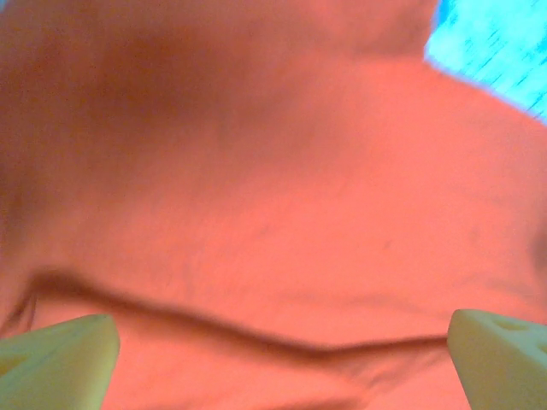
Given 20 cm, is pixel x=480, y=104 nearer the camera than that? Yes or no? no
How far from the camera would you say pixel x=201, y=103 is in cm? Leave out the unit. 17
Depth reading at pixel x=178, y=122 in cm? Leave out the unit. 17
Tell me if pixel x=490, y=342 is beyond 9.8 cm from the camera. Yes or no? no
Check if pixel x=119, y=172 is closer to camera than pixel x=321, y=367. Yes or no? yes
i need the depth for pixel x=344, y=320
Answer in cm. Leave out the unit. 21
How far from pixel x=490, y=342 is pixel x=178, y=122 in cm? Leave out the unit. 15
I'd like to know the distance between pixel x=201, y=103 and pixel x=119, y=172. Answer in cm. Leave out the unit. 5
